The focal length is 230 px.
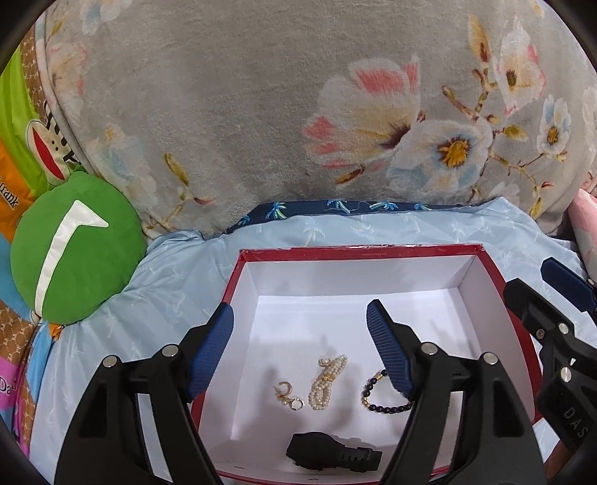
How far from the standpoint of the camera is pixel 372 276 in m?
0.29

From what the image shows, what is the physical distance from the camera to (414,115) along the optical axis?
271mm

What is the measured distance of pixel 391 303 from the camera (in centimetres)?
29.6

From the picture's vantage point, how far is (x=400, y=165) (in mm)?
347

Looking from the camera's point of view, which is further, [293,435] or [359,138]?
[359,138]

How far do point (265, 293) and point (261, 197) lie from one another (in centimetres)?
17.4

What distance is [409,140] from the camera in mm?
306

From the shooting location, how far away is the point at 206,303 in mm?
313

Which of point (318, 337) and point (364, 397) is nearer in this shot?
point (364, 397)

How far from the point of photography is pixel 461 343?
22.8 centimetres

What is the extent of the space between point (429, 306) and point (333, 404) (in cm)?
18.9

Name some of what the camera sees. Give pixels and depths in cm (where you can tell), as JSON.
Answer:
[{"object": "red box", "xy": [358, 252], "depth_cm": 26.4}, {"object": "black watch", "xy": [331, 455]}, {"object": "dark bead bracelet", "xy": [384, 399]}, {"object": "pearl bracelet", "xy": [326, 377]}, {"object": "green pillow", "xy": [75, 250]}]

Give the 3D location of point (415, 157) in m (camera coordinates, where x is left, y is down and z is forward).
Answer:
(-0.196, -0.141, 0.330)

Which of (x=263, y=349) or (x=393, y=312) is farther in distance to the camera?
(x=393, y=312)

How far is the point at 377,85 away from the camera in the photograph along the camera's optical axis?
23.8 centimetres

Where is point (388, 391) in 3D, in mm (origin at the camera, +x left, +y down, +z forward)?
(-101, 167, 204)

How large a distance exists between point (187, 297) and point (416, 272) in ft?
1.11

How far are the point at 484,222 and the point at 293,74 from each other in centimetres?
43.4
